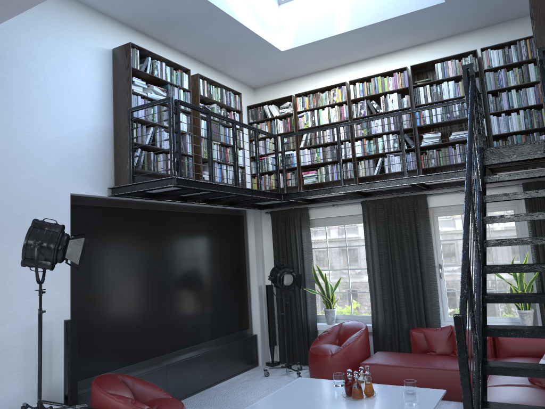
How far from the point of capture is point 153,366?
5.53 m

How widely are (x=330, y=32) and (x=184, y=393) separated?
5.00 meters

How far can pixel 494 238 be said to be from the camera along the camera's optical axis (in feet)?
20.2

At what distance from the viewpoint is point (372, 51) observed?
6.88 meters

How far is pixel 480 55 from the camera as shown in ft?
20.7

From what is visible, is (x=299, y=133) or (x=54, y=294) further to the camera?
(x=299, y=133)

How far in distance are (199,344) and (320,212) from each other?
262cm

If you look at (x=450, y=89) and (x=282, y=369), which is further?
(x=282, y=369)

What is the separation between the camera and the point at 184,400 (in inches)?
227

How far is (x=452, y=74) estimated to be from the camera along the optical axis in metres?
6.23

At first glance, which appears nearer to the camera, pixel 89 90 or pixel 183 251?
pixel 89 90

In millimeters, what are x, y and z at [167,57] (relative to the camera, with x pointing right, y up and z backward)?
(-1395, 1695, -6259)

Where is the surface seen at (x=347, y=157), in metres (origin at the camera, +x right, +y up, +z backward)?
(1.09, 0.41, -6.88)

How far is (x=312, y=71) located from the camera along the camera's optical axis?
24.6ft

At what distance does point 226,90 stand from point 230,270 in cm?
268

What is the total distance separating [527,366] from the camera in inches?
102

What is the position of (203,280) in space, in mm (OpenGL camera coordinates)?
(-952, -1309, -6517)

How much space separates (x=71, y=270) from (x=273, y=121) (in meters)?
3.96

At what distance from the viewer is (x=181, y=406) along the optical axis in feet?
14.1

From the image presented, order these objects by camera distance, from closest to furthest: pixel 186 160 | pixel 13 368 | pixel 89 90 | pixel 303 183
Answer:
1. pixel 13 368
2. pixel 89 90
3. pixel 186 160
4. pixel 303 183

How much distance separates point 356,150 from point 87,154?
3665 millimetres

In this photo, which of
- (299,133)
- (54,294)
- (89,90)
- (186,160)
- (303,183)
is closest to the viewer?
(54,294)

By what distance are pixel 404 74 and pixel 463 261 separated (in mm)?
4393
